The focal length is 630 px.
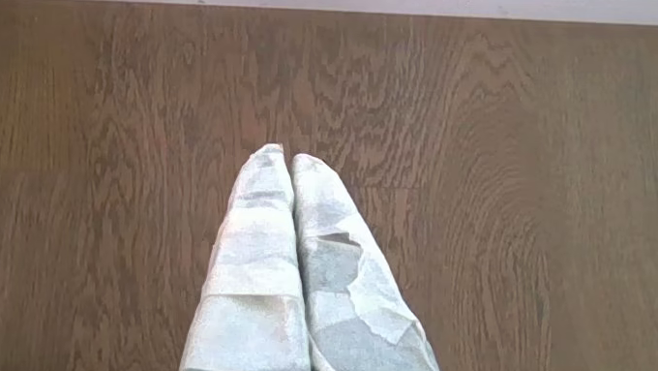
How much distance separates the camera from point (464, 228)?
2.443ft

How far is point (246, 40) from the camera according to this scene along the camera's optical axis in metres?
0.762

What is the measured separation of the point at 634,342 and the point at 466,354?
7.48 inches

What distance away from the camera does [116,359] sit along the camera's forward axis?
64.3cm

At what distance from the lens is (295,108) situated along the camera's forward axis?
748 mm

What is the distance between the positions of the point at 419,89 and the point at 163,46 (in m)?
0.313

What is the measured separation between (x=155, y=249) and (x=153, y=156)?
109mm

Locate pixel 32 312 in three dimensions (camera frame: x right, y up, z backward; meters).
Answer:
(-0.325, -0.140, -0.640)

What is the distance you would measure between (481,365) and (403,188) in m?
0.212

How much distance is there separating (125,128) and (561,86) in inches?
20.71

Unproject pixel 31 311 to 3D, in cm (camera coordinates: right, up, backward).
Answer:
(-32.7, -13.8, -64.0)

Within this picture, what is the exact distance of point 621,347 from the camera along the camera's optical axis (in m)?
0.742

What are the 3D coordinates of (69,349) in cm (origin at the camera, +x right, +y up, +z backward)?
(-28.2, -17.8, -63.8)

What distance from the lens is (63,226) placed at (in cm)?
67.0

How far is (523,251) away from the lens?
0.750 meters

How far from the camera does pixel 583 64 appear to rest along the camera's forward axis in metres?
0.819

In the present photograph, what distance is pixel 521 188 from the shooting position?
76.8 centimetres

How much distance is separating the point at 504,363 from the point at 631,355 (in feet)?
0.471
